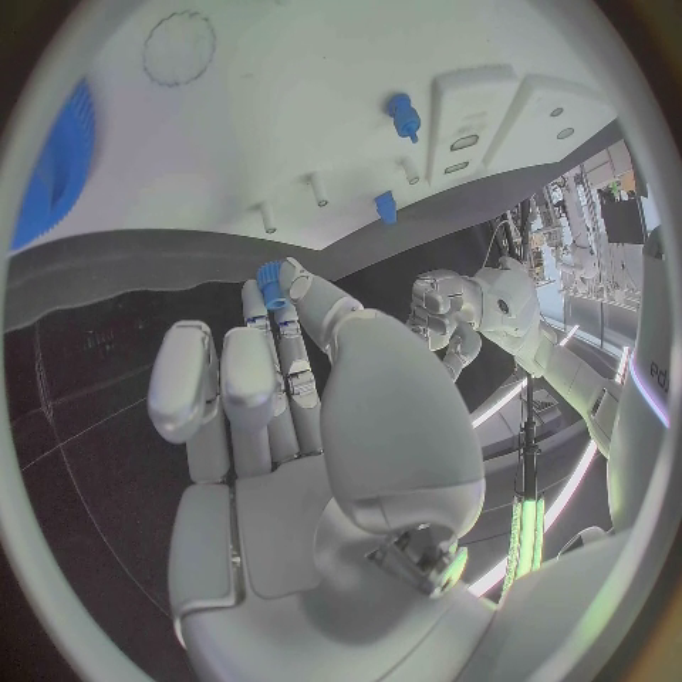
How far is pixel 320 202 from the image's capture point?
0.389ft

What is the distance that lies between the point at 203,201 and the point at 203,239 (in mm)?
61

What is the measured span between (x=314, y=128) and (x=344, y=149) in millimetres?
29

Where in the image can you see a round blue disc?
(56, 162)

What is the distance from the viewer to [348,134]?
0.087m

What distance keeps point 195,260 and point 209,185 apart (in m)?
0.109

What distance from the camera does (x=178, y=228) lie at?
9.6cm

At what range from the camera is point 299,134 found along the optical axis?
0.251 ft

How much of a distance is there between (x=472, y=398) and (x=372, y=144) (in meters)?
1.526

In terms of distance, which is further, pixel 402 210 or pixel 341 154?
pixel 402 210

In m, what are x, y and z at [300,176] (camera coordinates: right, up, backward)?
(-0.023, 0.089, -0.111)

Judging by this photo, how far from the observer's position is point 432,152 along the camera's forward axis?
10.9cm

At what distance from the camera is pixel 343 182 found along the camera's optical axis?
0.135 metres

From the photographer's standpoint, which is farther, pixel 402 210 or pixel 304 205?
pixel 402 210

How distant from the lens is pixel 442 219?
0.333 metres

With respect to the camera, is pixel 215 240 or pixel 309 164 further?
pixel 215 240

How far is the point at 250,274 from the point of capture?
0.915ft

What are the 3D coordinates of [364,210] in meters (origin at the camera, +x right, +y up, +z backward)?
(0.035, 0.121, -0.204)
